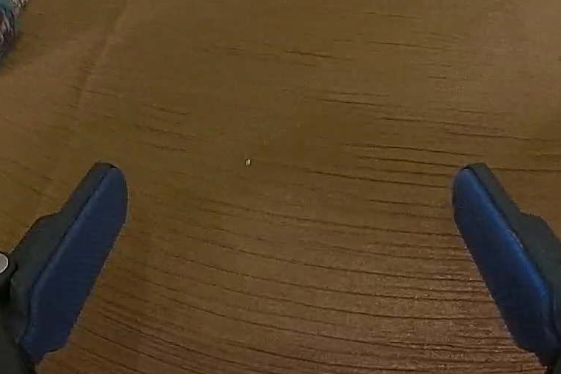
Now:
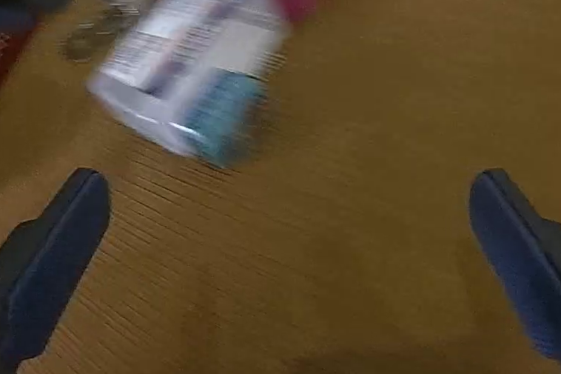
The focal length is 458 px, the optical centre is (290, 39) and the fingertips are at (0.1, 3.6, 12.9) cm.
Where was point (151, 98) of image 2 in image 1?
out of view
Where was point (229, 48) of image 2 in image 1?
out of view
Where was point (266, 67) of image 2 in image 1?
out of view
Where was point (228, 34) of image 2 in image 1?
out of view
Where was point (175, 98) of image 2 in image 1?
out of view
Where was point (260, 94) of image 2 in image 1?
[7, 8]
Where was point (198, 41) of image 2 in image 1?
out of view
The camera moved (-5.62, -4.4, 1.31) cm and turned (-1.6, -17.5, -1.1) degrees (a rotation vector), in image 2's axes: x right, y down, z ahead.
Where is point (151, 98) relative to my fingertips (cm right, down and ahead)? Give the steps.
Same point in image 1: out of view, so can't triangulate
Estimated depth: about 19.4 cm
Right of the camera: about -6.1 cm
Down from the camera: about 2.6 cm
From the fingertips = (right, down, depth) - fingertips = (-6.1, 2.6, 19.4) - (0.1, 3.6, 12.9) = (-6.2, -1.0, 6.5) cm
Is that point where the fingertips would close? no
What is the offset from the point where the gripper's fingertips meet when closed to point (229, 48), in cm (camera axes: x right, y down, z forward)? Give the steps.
Same point in image 1: out of view, so can't triangulate
Estimated depth: about 21.4 cm
Right of the camera = (x - centre x) * depth / focal length = (229 - 290) * 21.4 / 458 = -2.9 cm
Down from the camera = (y - centre y) * depth / focal length = (48 - 39) * 21.4 / 458 = 0.4 cm
From the fingertips = (right, down, depth) - fingertips = (-2.9, 0.4, 21.4) - (0.1, 3.6, 12.9) = (-3.0, -3.2, 8.5) cm
Is that point where the fingertips would close? no
